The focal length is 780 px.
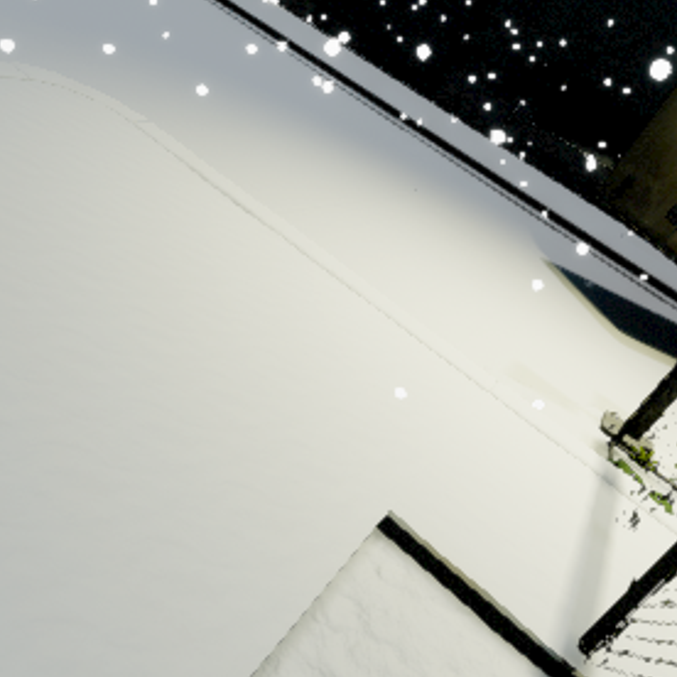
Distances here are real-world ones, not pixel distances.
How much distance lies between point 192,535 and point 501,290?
26.2 feet

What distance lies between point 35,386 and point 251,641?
155 centimetres

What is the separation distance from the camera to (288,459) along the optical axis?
4.34 meters

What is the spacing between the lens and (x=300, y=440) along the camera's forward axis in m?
4.56

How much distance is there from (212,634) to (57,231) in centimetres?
297

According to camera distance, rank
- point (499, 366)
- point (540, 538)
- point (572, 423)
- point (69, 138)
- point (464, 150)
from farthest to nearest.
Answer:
point (464, 150), point (499, 366), point (572, 423), point (69, 138), point (540, 538)

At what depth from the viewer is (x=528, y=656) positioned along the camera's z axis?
4.37 metres

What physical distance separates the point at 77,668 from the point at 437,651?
1.95 m

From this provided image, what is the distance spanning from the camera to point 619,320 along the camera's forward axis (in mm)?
13097

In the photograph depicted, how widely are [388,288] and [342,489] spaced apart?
4.27m

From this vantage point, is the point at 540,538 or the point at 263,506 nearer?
the point at 263,506

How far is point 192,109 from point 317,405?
21.4ft

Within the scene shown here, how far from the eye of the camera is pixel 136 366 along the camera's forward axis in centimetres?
428

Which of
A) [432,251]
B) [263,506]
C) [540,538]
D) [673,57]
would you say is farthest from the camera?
[673,57]

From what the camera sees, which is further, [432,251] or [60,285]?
[432,251]

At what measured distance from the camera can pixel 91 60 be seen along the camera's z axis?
9.62m

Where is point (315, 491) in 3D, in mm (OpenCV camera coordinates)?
(-142, 801, 4259)

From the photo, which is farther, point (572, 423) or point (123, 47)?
point (123, 47)

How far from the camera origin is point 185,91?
35.2ft

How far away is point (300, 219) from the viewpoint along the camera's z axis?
877cm

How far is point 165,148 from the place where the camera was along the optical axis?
746 cm

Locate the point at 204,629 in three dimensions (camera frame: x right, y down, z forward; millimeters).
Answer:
(-536, 1126, 3136)

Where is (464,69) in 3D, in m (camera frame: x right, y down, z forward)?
(3.82, -8.35, 24.07)
